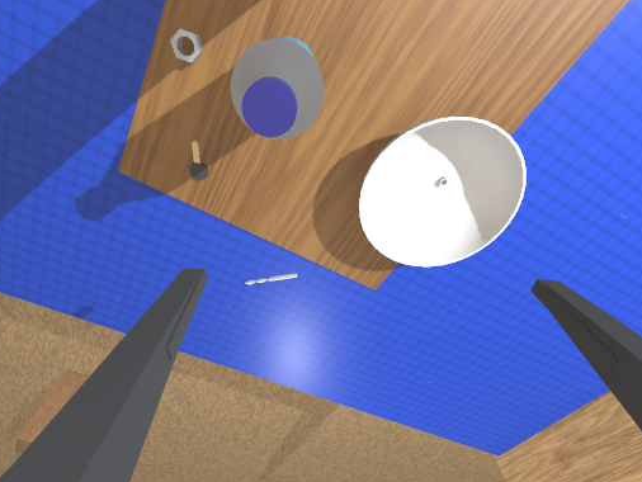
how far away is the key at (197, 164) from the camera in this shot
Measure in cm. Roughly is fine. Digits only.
39
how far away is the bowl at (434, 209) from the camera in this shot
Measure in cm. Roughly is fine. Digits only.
44
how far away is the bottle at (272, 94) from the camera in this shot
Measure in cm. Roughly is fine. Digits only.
18
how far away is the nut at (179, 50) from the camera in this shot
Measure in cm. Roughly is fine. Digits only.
32
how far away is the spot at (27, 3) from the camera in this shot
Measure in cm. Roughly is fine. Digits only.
31
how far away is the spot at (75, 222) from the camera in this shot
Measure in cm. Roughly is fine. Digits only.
43
